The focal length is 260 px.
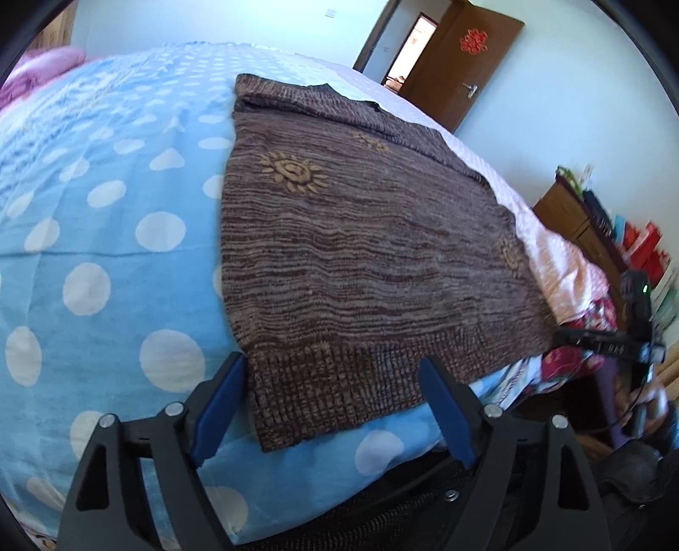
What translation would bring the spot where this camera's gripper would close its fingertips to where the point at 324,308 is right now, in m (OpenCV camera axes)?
(-0.004, -0.025, 0.001)

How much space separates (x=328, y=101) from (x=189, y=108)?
0.225 meters

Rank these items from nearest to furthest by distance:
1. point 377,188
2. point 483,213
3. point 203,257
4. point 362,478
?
point 362,478 < point 203,257 < point 377,188 < point 483,213

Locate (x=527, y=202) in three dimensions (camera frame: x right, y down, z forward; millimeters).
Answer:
(1584, -700, 1574)

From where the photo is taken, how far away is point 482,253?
0.798 ft

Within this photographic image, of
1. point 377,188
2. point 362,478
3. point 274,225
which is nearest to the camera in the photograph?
point 362,478

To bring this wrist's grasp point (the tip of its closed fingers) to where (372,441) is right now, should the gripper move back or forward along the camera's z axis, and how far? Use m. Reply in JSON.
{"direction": "back", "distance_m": 0.020}

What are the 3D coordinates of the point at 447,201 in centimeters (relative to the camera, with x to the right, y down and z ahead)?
(13.5, -10.2, 27.1)

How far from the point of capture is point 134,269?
10.4 centimetres

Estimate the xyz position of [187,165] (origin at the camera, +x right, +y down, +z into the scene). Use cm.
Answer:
(-10.8, -9.3, 15.7)

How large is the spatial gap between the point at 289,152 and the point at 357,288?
5.40 inches

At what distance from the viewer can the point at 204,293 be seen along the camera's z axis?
0.116m

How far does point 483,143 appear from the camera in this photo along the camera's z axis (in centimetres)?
179.5

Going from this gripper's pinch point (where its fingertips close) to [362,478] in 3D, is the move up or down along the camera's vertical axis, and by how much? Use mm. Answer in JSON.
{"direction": "down", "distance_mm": 57}

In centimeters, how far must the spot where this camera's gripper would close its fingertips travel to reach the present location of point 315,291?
3.5

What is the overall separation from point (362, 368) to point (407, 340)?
37 mm

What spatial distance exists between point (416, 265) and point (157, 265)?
0.166m

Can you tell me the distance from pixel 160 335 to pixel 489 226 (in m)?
0.367

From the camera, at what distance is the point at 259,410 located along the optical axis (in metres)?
0.097

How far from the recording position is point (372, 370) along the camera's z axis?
0.126 metres

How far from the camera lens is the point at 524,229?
38.3 cm

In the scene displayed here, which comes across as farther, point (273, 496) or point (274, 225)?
point (274, 225)

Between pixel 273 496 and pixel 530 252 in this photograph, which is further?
pixel 530 252

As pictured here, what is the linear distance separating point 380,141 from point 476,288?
0.771 feet

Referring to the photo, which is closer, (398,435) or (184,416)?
(184,416)

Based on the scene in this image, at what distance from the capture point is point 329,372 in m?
0.116

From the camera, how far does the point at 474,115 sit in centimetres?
176.9
